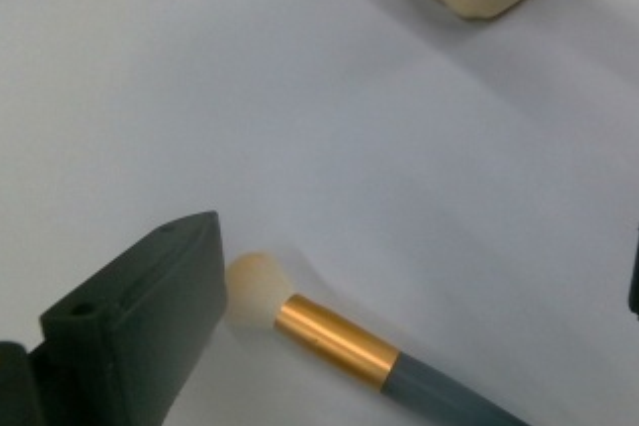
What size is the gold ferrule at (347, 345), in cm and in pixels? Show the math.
Actual size ≈ 4.6 cm
Opposite edges: (282, 307), (390, 371)
Size in the image = sqrt((390 - 282)^2 + (371 - 307)^2) = 126 px
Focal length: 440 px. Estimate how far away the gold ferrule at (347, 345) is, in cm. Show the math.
Depth = focal length * actual size / size in the image = 440 * 4.6 / 126 = 16.1 cm
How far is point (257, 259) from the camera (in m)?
0.169
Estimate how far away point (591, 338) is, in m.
0.170
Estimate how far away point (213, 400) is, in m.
0.170
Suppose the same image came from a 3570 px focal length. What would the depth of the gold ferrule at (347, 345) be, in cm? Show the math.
Depth = focal length * actual size / size in the image = 3570 * 4.6 / 126 = 130.3 cm
